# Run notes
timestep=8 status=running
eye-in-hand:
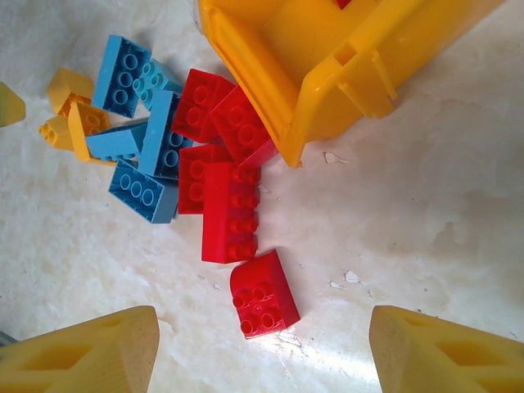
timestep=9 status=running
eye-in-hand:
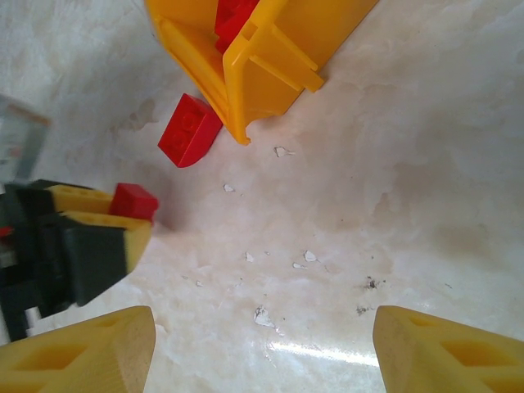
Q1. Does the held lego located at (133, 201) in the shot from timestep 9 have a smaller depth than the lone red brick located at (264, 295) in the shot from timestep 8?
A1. Nope

